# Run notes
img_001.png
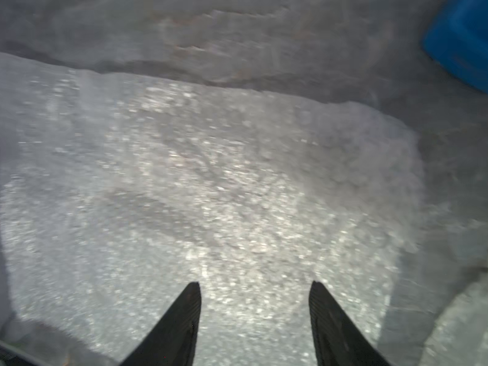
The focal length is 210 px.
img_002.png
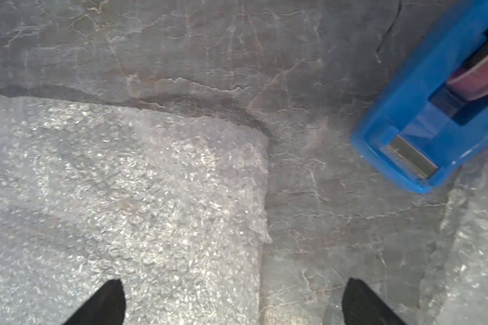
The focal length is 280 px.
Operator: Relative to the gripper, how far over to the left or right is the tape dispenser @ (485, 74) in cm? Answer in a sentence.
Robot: It's 11.7 cm right.
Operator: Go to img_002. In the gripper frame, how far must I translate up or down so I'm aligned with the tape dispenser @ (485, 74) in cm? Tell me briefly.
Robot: Just 5.5 cm up.
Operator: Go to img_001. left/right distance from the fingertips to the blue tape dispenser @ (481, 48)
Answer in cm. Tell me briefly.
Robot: 10.7 cm right, more or less.
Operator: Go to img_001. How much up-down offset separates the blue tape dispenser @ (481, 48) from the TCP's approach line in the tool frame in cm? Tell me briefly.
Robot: A correction of 9.6 cm up.
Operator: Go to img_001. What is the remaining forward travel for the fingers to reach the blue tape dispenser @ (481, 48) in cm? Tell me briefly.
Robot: 5.0 cm in the pointing direction.
